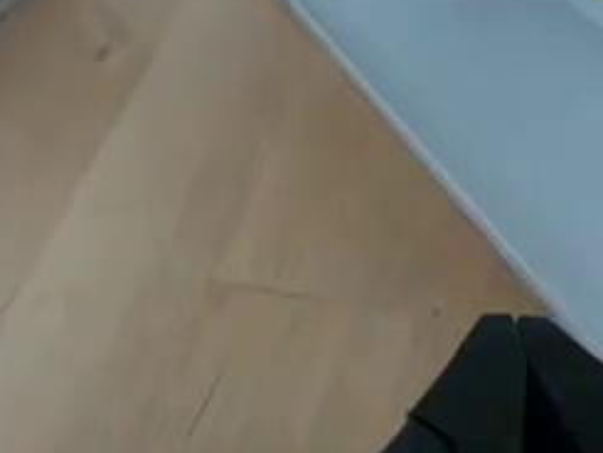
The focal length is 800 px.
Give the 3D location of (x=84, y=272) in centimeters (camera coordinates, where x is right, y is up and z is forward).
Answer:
(-4.3, -0.9, 17.6)

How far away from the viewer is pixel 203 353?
15.4 centimetres

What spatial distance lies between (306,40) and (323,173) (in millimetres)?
42

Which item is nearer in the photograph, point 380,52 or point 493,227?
point 493,227

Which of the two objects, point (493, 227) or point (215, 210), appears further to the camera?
point (215, 210)

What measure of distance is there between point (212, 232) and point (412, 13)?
6.8 centimetres

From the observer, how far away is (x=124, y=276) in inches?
6.74

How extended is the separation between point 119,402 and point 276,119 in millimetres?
68

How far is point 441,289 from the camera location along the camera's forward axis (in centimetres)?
14.3

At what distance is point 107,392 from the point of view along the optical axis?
0.515 ft

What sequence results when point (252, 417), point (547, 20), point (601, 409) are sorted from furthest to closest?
1. point (547, 20)
2. point (252, 417)
3. point (601, 409)

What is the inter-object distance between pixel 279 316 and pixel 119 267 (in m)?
0.040

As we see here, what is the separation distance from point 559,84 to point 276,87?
0.216ft

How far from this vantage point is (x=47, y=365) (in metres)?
0.165

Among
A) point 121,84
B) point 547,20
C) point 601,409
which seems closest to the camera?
point 601,409

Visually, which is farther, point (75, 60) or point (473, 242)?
point (75, 60)

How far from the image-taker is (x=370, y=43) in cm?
18.3

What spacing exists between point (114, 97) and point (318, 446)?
108mm

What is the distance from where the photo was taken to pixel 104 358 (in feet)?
0.530

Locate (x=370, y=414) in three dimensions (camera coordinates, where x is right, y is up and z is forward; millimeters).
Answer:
(12, -32, 135)

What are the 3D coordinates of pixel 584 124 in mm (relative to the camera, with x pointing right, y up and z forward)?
(55, 20, 149)

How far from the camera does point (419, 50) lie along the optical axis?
0.575 ft

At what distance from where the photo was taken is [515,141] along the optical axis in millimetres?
153
